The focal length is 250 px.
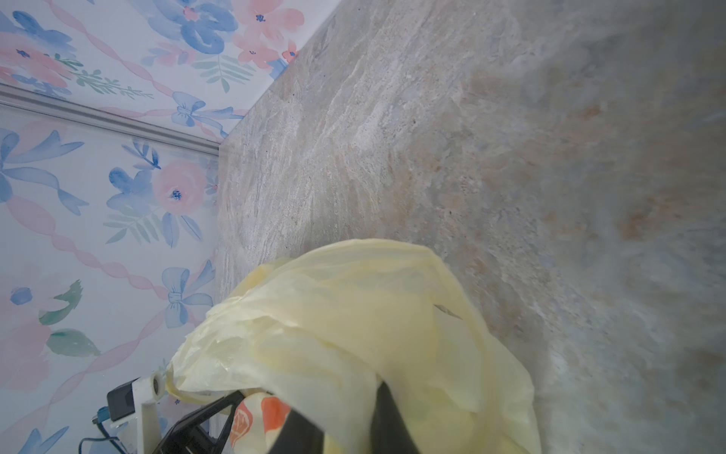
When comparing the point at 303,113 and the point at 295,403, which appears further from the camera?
the point at 303,113

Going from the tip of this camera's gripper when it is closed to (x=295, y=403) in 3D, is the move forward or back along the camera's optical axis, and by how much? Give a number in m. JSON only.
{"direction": "back", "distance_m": 0.024}

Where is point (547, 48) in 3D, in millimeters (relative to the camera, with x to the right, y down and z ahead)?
(129, -108, 163)

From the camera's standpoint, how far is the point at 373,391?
0.082 metres

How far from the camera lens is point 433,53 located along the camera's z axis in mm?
225

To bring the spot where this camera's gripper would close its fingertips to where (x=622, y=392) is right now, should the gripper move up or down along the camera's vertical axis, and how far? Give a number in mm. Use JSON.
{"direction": "down", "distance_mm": 28}

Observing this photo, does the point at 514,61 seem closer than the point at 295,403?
No

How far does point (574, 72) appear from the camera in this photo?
15.2 cm

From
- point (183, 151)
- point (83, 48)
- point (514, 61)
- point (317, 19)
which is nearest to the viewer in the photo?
point (514, 61)

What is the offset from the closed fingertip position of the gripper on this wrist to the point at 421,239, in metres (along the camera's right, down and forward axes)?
(0.064, -0.041, 0.127)

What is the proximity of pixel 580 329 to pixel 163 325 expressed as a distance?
0.780 m

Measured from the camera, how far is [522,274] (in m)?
0.165

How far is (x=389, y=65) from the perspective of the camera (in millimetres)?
263

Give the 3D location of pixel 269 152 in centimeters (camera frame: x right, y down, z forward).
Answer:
(-14.3, -12.9, 46.8)

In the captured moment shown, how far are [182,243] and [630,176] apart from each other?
807 mm

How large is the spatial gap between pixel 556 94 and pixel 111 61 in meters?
0.642

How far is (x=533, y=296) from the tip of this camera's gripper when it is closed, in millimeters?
134

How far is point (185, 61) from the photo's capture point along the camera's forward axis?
0.445m

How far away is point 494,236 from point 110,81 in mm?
691

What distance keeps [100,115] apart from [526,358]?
2.787 ft

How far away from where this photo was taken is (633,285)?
0.424 feet

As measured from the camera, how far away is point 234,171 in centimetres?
60.2

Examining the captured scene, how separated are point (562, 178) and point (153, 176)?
0.812m

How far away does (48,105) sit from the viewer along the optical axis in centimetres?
52.6

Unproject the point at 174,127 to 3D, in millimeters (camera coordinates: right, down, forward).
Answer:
(-440, -238, 649)

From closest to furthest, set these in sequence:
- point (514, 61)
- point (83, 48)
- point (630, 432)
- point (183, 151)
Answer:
point (630, 432) → point (514, 61) → point (83, 48) → point (183, 151)

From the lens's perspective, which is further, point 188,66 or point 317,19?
point 188,66
